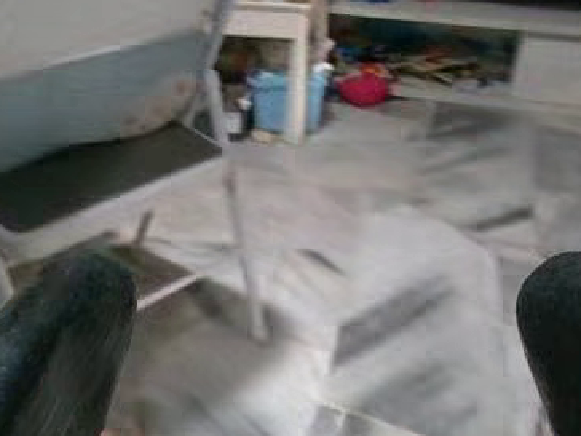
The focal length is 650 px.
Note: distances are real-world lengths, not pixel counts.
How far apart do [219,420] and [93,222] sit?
0.371m

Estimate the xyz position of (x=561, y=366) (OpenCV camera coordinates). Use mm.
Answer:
(38, 21, 90)

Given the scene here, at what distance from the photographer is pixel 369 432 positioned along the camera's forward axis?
3.157 ft

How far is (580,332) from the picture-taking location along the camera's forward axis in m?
0.085

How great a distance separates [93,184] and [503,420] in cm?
71.0

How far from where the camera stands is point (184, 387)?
1.018 m

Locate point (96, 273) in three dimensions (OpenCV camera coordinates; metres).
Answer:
(-0.028, 0.008, 0.091)

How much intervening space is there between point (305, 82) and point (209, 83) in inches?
29.80

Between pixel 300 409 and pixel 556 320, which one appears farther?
pixel 300 409

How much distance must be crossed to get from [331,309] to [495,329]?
0.299 m

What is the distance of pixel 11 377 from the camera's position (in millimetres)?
63

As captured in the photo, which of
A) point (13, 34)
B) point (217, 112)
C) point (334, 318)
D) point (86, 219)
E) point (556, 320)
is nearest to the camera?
point (556, 320)

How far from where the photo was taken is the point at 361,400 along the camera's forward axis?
1013 millimetres

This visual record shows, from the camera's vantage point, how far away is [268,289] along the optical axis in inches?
48.42

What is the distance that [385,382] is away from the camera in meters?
1.046

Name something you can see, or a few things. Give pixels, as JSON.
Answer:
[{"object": "long white cabinet", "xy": [545, 42]}]

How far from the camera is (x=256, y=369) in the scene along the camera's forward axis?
1.057m

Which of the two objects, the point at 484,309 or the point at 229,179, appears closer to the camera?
the point at 229,179
